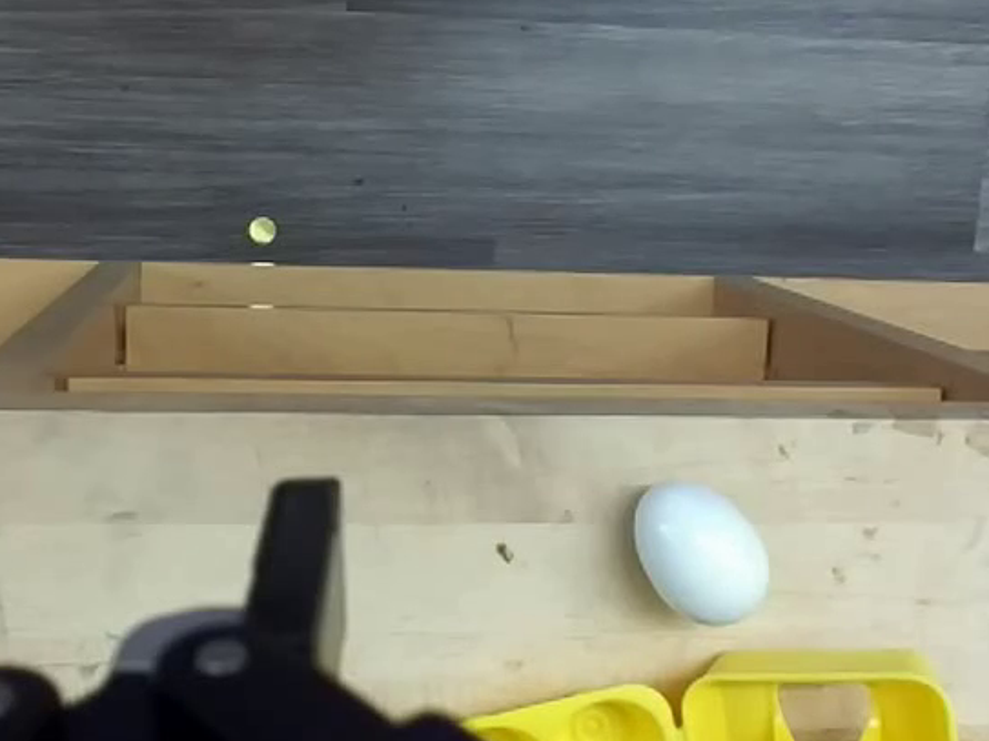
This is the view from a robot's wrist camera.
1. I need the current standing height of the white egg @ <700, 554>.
1.5 inches.
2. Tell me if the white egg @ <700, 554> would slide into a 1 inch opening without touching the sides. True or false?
False.
